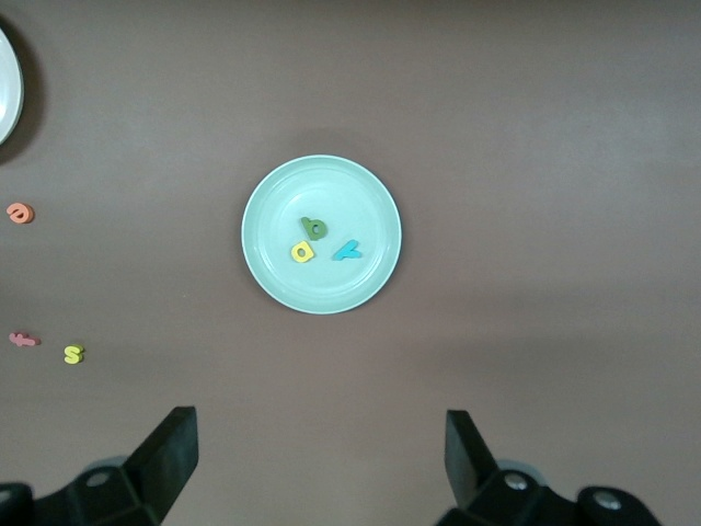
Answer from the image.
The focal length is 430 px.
- Can the hand, opened 47 centimetres, get around the plate located at (322, 227)? True or false?
- True.
